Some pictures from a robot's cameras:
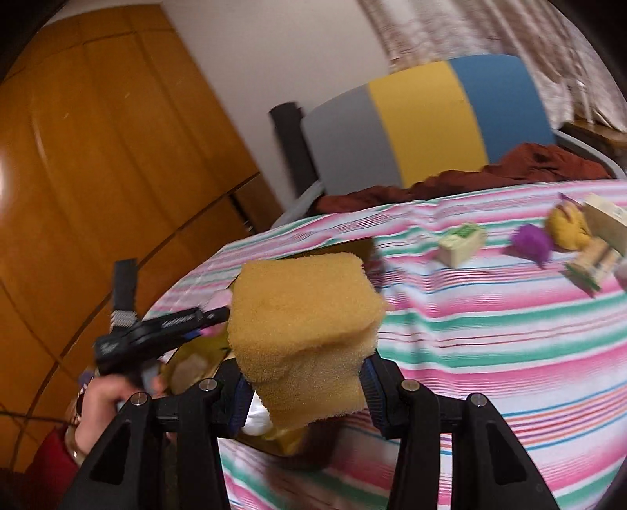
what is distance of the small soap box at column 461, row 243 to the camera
0.242 m

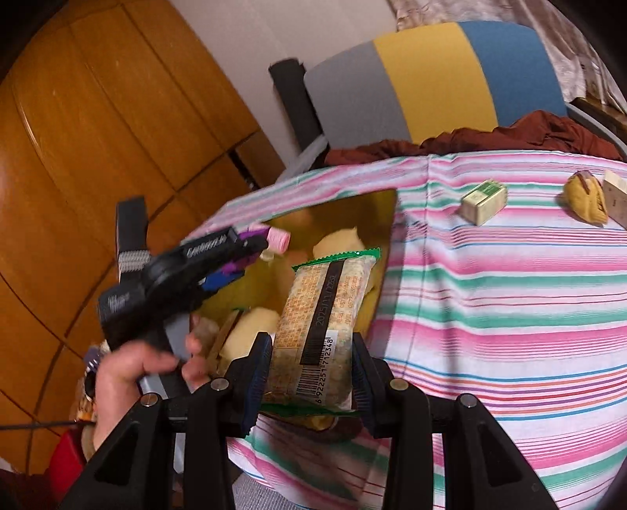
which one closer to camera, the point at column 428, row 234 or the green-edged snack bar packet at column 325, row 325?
the green-edged snack bar packet at column 325, row 325

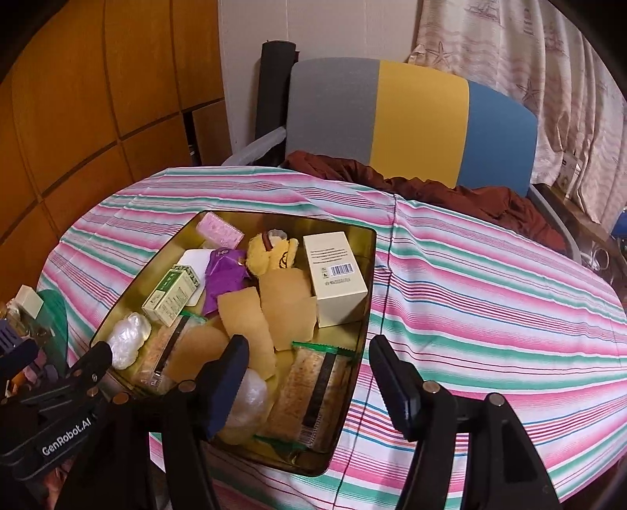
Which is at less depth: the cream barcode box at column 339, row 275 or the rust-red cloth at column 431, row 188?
the cream barcode box

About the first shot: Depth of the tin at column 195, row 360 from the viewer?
0.316 m

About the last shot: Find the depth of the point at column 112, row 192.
0.651 m

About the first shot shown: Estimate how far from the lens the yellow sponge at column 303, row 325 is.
0.080 m

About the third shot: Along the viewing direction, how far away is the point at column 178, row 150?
0.927 m

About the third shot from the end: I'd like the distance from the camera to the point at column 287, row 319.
0.081 m

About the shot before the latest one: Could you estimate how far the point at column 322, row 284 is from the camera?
0.136 m

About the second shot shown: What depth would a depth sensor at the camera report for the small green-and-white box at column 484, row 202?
0.207 m

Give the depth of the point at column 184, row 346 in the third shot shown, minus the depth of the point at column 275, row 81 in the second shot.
-0.747 m

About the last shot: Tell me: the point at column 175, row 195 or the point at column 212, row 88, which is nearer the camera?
the point at column 175, row 195

